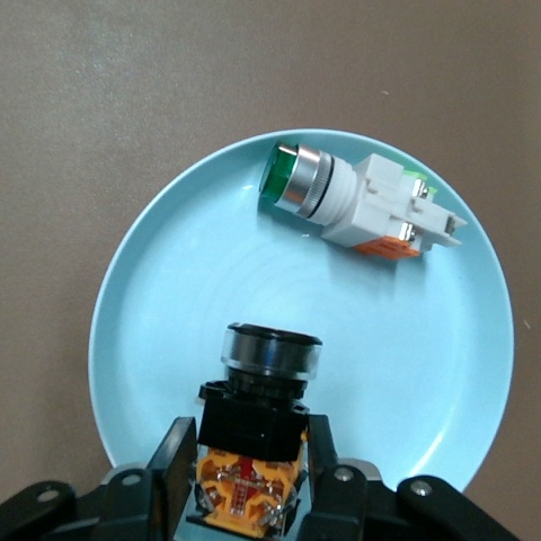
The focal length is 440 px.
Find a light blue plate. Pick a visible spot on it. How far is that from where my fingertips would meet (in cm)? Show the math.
Where the fingertips would meet: at (251, 440), depth ~ 16.4 cm
Light blue plate: at (411, 383), depth ~ 20.8 cm
Ahead = object depth - fingertip depth = 20.8 - 16.4 = 4.4 cm
Right of the fingertips ~ 7.4 cm
Down from the fingertips ~ -1.0 cm
Distance = sqrt(ahead**2 + right**2 + down**2) = sqrt(4.4**2 + 7.4**2 + (-1.0)**2) = 8.7 cm
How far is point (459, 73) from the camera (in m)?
0.220
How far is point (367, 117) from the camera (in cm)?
20.7
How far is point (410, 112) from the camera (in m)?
0.213
